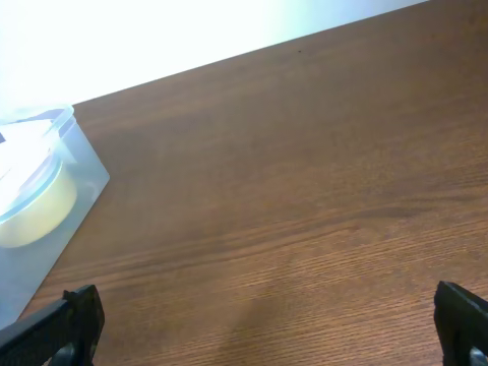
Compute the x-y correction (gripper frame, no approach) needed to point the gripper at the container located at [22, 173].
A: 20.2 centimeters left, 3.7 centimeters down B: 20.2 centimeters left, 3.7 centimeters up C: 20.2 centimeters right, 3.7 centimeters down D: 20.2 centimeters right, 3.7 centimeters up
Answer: A
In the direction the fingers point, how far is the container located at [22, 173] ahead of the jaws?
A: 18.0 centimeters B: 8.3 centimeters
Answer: A
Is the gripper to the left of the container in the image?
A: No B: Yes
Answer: A
